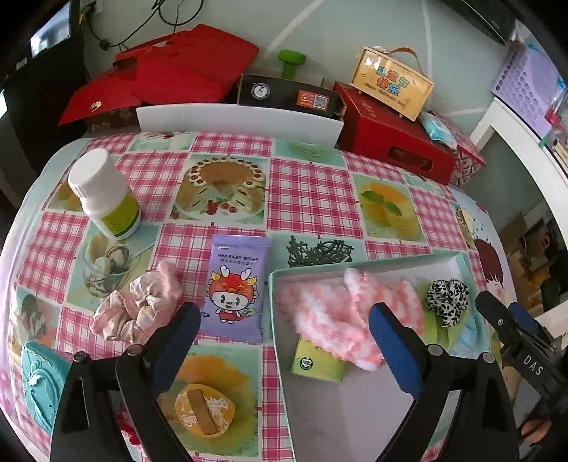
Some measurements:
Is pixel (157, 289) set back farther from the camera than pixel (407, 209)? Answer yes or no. No.
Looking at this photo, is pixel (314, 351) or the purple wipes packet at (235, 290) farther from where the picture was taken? The purple wipes packet at (235, 290).
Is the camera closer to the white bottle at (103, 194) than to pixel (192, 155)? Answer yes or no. Yes.
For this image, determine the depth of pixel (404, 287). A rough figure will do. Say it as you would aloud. One hundred seventy-nine millimetres.
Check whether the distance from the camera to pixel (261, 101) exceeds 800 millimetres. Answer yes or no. No.
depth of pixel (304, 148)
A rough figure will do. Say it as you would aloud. Three hundred twenty millimetres.
